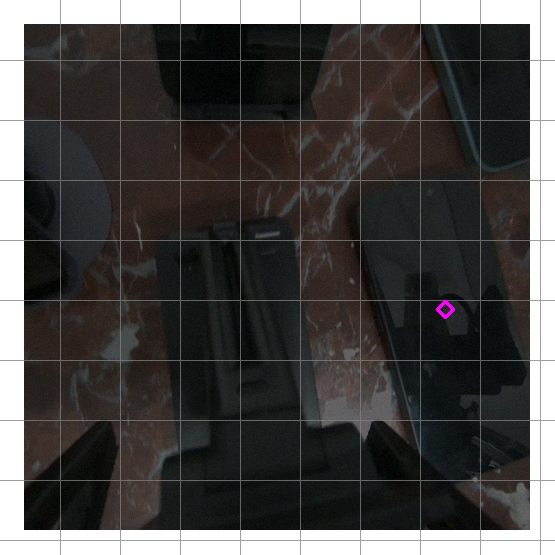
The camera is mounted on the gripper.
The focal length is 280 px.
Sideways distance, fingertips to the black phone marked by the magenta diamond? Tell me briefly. 11.0 cm to the right.
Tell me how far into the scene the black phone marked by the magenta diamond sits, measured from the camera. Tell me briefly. Roughly 15.1 cm from the viewpoint.
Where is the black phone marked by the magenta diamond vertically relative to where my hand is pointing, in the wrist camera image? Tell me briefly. 0.5 cm up relative to the gripper axis.
